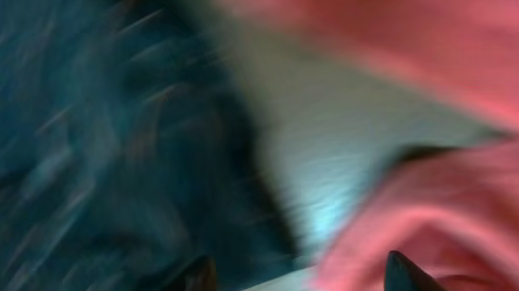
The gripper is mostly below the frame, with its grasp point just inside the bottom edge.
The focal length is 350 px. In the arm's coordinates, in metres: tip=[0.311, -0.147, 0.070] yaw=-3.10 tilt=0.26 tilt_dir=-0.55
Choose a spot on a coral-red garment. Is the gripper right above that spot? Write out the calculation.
Coral-red garment: at (482, 210)
Going straight down, the gripper lands at: (334, 180)
Gap right in the image ≈ 0.066 m
Gap up in the image ≈ -0.005 m
Image right, in the arm's axes = (cos(yaw), sin(yaw)) = (cos(-3.10), sin(-3.10)) = (-0.999, -0.042)
Image up, in the arm's axes = (-sin(yaw), cos(yaw)) = (0.042, -0.999)
Move = gap right × image right + gap up × image up = 0.066 × (-0.999, -0.042) + (-0.005) × (0.042, -0.999) = (-0.066, 0.002) m
Goal = tip + move = (0.311, -0.147) + (-0.066, 0.002) = (0.245, -0.145) m
Distance to move = √((-0.066)² + 0.002²) = 0.066 m
Lined up (within 0.02 m)? 0.066 ≥ 0.02, so no
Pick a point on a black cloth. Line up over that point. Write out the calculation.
Black cloth: at (113, 189)
Going straight down, the gripper lands at: (334, 180)
Gap right in the image ≈ -0.133 m
Gap up in the image ≈ -0.017 m
Image right, in the arm's axes = (cos(yaw), sin(yaw)) = (cos(-3.10), sin(-3.10)) = (-0.999, -0.042)
Image up, in the arm's axes = (-sin(yaw), cos(yaw)) = (0.042, -0.999)
Move = gap right × image right + gap up × image up = -0.133 × (-0.999, -0.042) + (-0.017) × (0.042, -0.999) = (0.132, 0.023) m
Goal = tip + move = (0.311, -0.147) + (0.132, 0.023) = (0.443, -0.124) m
Distance to move = √(0.132² + 0.023²) = 0.134 m
Lined up already (within 0.02 m)? 0.134 ≥ 0.02, so no
